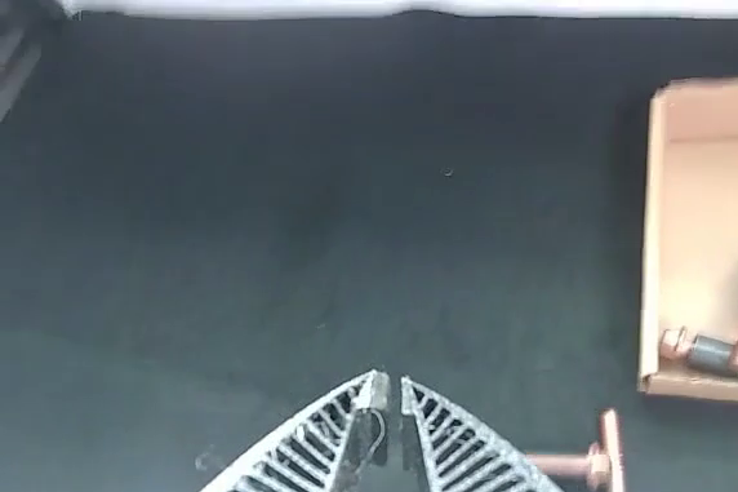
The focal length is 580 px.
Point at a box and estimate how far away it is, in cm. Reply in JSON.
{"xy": [648, 247], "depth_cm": 28.4}
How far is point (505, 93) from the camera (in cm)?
38.2
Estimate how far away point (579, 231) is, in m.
0.339
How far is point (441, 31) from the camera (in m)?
0.416
